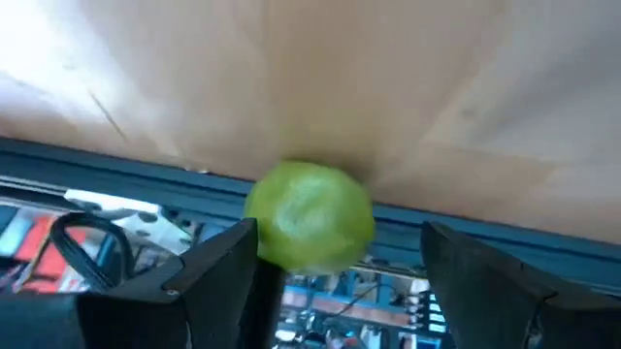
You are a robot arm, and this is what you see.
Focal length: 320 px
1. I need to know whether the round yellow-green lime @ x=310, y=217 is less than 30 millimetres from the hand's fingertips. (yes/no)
yes
